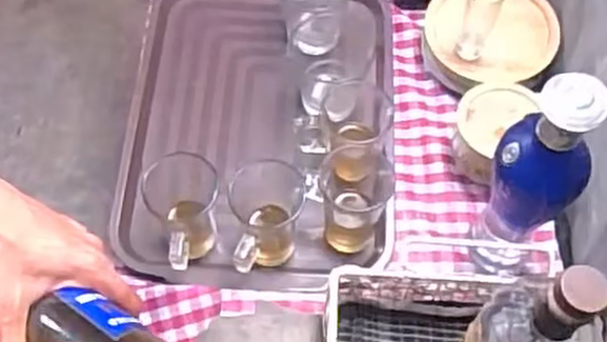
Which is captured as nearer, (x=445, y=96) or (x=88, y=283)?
(x=88, y=283)

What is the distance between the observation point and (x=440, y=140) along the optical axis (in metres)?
0.85

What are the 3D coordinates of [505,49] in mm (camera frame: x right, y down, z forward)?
(238, -143, 865)

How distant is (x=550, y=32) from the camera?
0.85 metres

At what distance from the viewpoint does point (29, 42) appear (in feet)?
5.89

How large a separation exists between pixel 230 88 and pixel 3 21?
117.7cm

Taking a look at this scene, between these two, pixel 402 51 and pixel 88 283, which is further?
pixel 402 51

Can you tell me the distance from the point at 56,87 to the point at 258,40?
97.4 cm

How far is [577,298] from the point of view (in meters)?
0.48

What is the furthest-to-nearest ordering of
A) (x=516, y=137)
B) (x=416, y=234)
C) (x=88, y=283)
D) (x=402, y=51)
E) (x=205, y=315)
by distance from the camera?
(x=402, y=51), (x=416, y=234), (x=205, y=315), (x=516, y=137), (x=88, y=283)

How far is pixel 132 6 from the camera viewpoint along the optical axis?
1781 millimetres

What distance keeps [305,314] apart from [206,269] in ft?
0.41

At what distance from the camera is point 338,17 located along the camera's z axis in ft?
2.95

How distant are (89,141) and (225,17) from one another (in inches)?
33.60

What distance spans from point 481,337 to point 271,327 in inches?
7.98

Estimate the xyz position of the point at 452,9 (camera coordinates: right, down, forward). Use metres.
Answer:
(0.176, -0.190, 0.865)

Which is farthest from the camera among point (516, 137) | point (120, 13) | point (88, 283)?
point (120, 13)

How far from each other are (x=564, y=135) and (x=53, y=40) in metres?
1.49

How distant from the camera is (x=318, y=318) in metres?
0.68

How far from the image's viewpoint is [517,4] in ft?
2.82

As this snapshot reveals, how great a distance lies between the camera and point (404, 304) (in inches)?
26.94

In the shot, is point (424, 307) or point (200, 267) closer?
point (424, 307)

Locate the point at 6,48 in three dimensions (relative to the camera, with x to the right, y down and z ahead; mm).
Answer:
(-734, -301, 1798)
